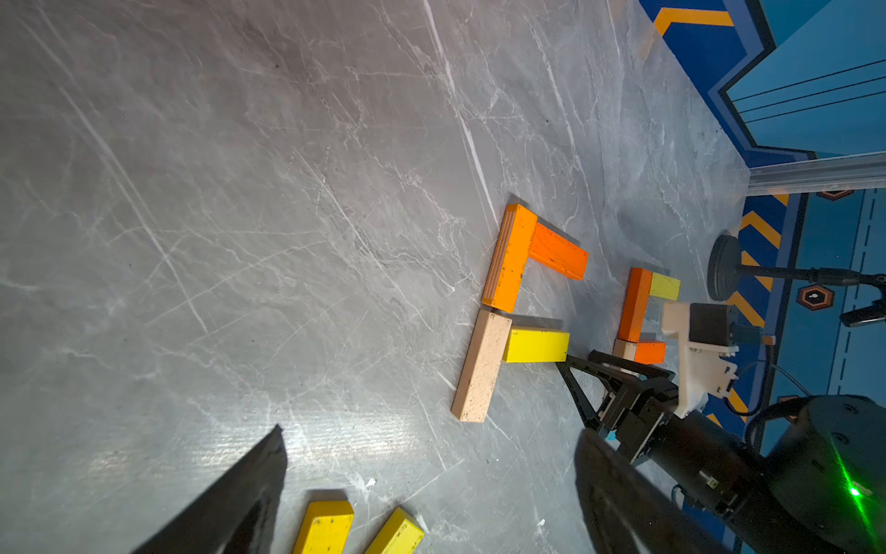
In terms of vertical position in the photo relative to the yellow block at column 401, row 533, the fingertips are further up.
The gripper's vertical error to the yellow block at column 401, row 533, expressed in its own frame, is 0.19 meters down.
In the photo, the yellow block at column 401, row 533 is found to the left of the gripper.
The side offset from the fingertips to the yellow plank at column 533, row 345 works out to 0.10 meters to the right.
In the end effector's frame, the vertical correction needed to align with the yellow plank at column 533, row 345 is 0.10 meters down.
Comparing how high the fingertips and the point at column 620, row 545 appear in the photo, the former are higher.
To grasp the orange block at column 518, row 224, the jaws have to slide right.
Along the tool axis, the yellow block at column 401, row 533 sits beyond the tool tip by 0.07 meters.
